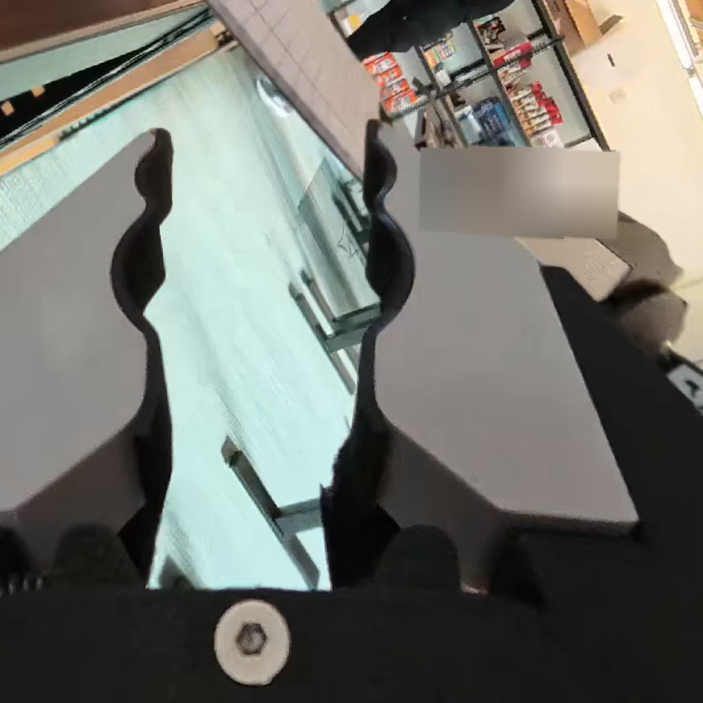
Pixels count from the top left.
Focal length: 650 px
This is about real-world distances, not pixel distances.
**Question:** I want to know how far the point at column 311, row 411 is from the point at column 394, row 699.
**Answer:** 2841 mm

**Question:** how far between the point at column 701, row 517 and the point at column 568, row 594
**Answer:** 17 mm

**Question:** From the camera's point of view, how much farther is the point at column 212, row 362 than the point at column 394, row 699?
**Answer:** 2225 mm

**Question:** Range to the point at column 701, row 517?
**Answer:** 73 mm

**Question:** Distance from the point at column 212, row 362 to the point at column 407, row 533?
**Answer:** 2272 mm

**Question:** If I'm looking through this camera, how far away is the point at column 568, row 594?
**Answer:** 67 mm

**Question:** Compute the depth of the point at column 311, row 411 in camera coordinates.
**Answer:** 2883 mm

